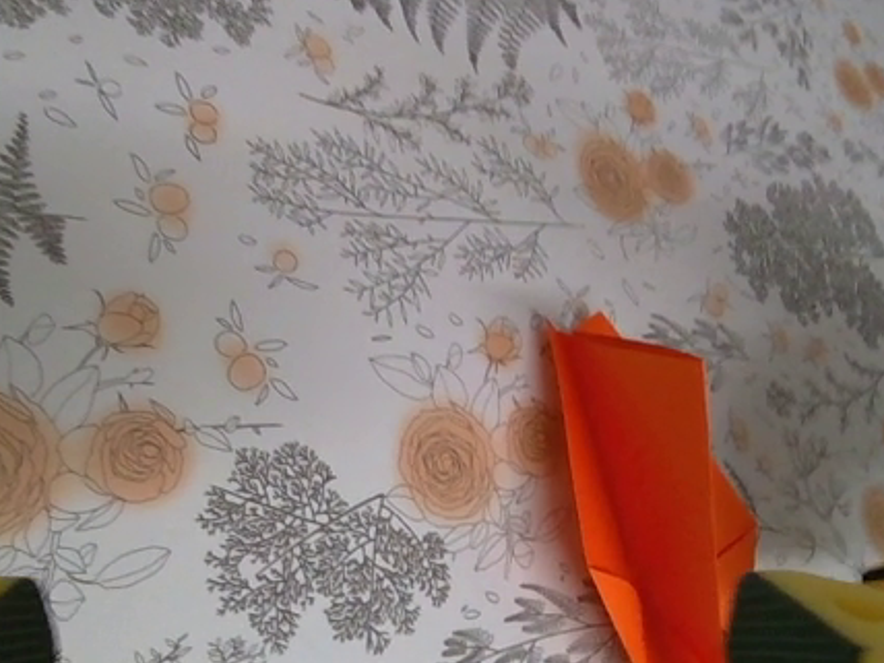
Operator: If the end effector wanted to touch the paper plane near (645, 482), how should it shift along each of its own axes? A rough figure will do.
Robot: Using the gripper's own axes, the move from the fingertips to the paper plane near (645, 482) is 93 mm to the right, 102 mm down and 158 mm forward.
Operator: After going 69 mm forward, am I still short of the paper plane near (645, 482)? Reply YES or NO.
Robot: YES
